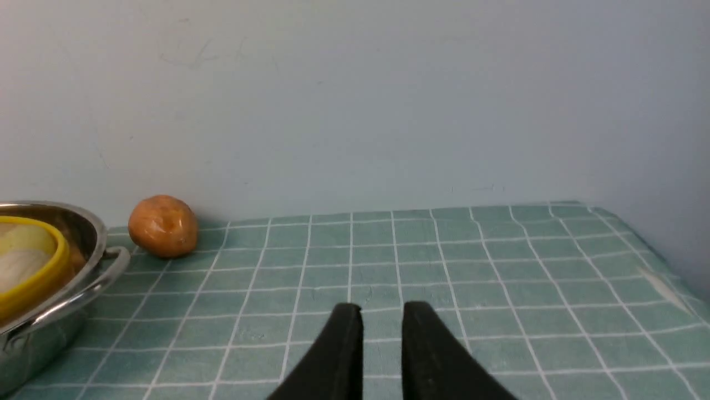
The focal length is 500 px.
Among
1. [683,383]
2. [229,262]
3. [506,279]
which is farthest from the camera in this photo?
[229,262]

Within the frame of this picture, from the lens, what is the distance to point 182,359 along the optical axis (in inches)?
15.70

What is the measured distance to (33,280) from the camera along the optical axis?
0.365 metres

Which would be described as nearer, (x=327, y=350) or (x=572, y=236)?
(x=327, y=350)

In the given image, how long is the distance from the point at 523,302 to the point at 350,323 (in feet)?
1.143

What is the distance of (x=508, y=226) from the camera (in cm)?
54.4

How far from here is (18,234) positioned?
0.440 metres

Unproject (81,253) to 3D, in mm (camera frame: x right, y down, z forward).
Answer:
(-250, 39, 446)

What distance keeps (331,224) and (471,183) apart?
6.71 inches

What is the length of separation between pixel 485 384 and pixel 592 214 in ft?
1.722

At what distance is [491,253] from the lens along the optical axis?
49.8cm

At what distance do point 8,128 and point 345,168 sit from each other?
0.382 meters

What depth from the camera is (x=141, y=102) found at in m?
0.548

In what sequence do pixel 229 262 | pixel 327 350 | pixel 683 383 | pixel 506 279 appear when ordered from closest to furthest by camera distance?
1. pixel 327 350
2. pixel 683 383
3. pixel 506 279
4. pixel 229 262

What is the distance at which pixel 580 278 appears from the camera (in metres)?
0.444

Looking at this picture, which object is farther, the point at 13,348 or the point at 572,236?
the point at 572,236

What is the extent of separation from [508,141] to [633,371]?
28.5cm

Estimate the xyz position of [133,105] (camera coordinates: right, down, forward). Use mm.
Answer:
(-252, -112, 551)

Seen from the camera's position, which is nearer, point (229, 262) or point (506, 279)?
point (506, 279)

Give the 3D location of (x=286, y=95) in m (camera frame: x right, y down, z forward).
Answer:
(-0.085, -0.122, 0.540)

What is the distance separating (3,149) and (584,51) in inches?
25.49

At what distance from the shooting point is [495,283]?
448mm

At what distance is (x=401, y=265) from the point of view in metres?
0.493
